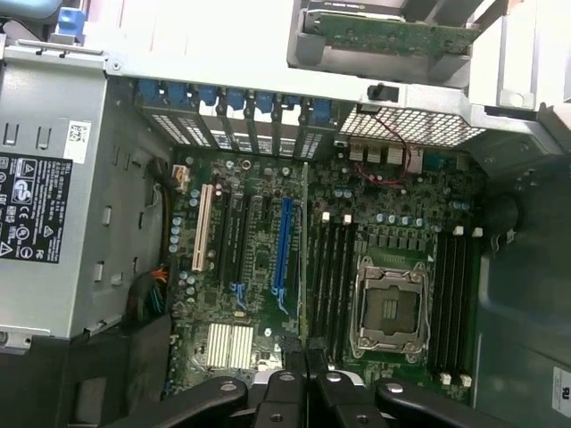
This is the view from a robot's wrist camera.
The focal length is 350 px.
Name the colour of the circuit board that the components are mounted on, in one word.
Green

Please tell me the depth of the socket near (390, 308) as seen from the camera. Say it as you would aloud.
thirty-six centimetres

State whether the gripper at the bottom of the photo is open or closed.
It looks closed

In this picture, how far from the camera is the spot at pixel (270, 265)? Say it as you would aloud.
thirty-six centimetres

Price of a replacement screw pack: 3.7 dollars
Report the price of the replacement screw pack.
The replacement screw pack costs 3.7 dollars.

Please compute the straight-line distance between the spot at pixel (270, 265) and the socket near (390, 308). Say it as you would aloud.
thirteen centimetres

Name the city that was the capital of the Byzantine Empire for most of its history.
Constantinople was the capital of the Byzantine Empire for most of its history.

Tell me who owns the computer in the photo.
Can't tell from the photo

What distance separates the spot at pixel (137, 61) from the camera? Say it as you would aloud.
twenty-two centimetres

